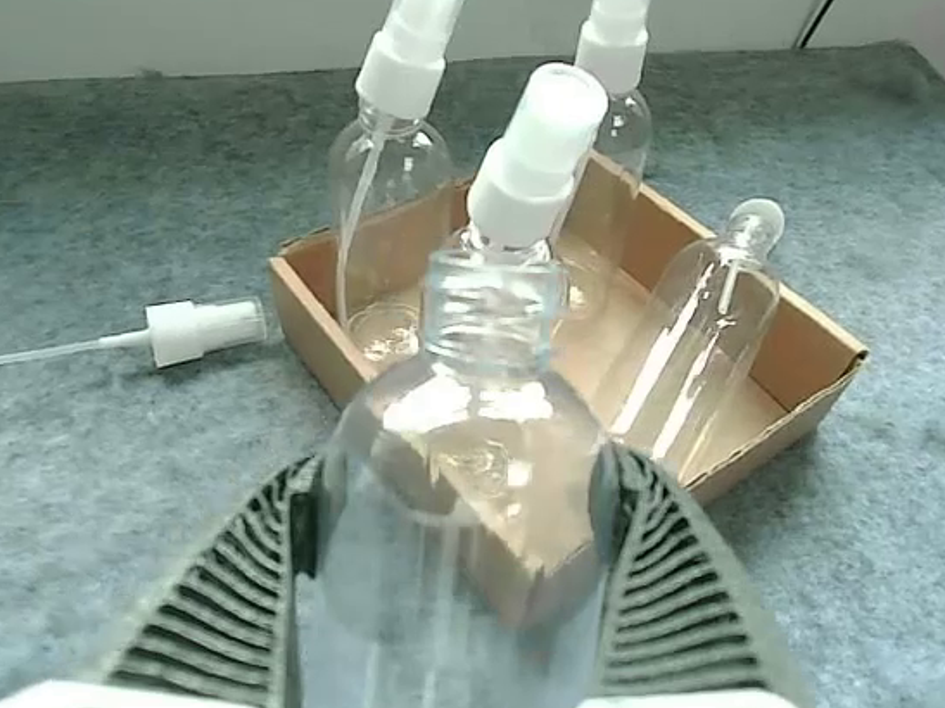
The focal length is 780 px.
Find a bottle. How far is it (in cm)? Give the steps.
Position in the image: (389, 159)
Edges: (330, 154), (451, 163)
Span in pixels = √((451 − 330)² + (163 − 154)²) = 121 px
True span ≈ 3.9 cm
Depth = focal length × true span ÷ span in pixels = 780 × 3.9 ÷ 121 = 25.1 cm
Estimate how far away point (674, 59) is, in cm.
51.1
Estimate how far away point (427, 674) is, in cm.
11.0
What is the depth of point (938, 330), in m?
0.347
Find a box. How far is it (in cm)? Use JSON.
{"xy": [807, 363], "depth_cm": 29.0}
